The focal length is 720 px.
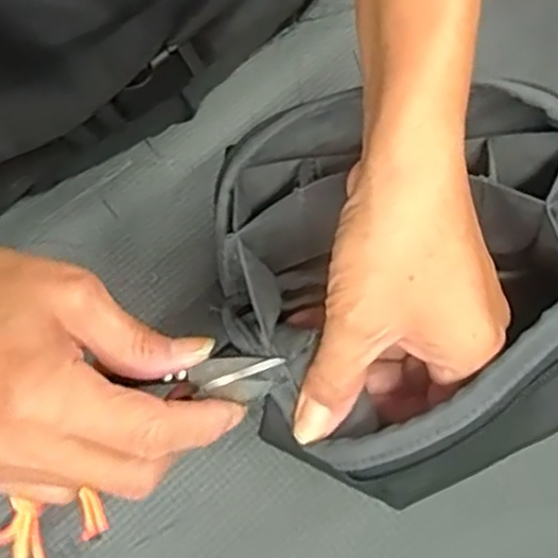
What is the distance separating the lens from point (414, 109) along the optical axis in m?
0.231

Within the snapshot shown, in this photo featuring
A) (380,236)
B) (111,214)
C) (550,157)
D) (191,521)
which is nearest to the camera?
(380,236)

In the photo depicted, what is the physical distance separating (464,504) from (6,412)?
0.714 ft

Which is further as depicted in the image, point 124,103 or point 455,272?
point 124,103

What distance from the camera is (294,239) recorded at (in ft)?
1.014

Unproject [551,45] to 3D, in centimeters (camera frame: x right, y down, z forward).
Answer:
(15.5, -13.3, 38.9)

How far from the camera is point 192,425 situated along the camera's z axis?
0.820ft

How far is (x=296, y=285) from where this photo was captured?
0.317m

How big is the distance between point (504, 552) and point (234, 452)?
13.5 cm

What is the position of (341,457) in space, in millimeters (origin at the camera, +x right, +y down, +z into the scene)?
(22, 61, 256)

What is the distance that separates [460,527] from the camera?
35.2cm

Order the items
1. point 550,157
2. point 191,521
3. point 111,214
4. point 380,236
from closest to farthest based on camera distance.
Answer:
point 380,236
point 550,157
point 191,521
point 111,214

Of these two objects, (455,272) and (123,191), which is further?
(123,191)

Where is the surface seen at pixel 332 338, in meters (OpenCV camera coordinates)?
(0.019, 0.020, 0.249)

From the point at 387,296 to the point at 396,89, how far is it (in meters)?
0.069

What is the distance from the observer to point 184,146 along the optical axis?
1.277ft

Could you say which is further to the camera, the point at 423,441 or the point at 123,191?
the point at 123,191

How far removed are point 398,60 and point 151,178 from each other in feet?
0.621

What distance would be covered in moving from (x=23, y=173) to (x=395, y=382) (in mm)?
195

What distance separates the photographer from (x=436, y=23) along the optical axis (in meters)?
0.227

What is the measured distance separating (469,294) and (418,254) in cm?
2.3

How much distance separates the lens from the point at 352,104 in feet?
1.004

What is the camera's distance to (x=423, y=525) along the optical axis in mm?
355
